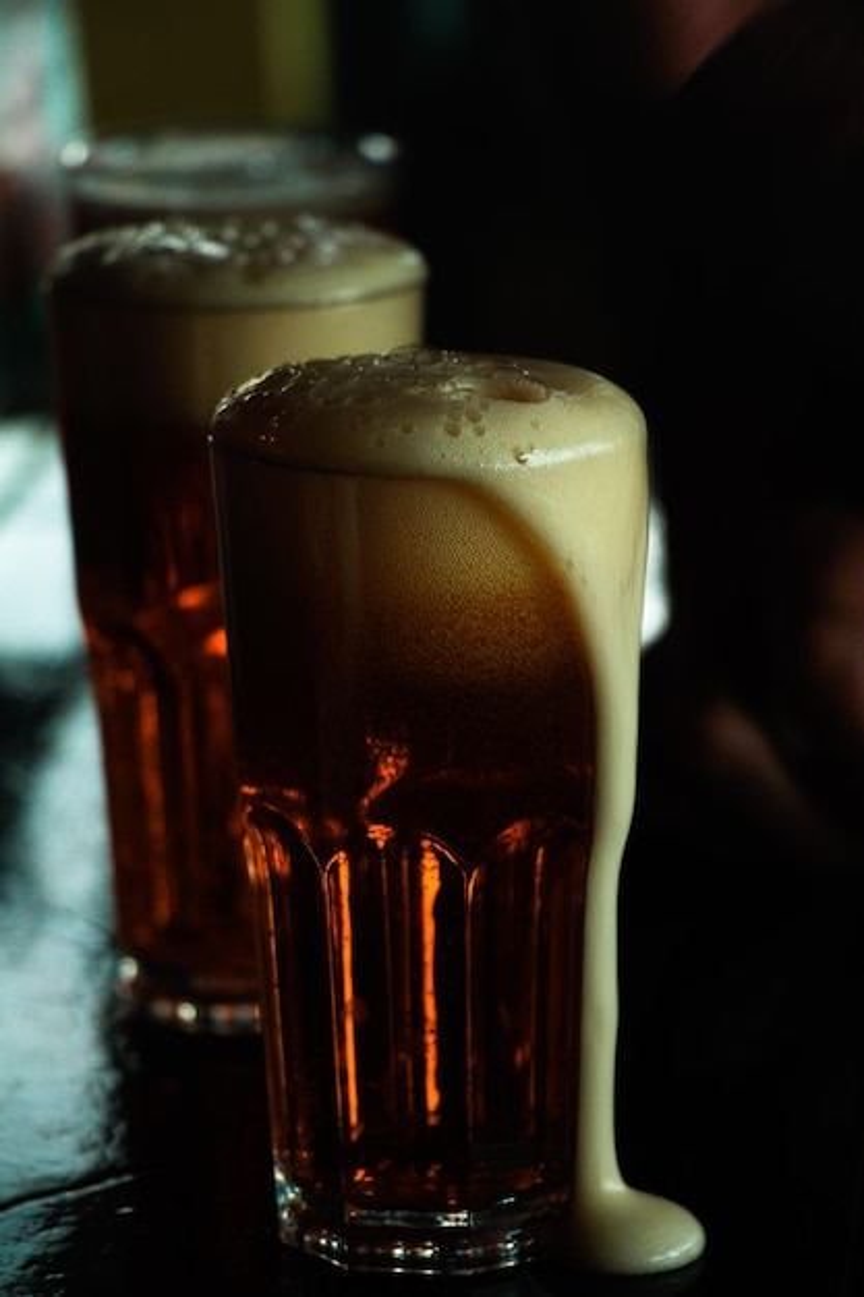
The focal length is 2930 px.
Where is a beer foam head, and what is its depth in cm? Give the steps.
Location: (425, 413)
Edges: (214, 421), (641, 413)
Span in pixels = √((641 − 214)² + (421 − 413)²) = 427 px
Real span ≈ 8.3 cm
Distance from the camera = focal length × real span / span in pixels = 2930 × 8.3 / 427 = 57.0 cm
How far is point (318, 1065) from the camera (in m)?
0.616
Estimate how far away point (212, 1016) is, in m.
0.705
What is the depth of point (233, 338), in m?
0.663
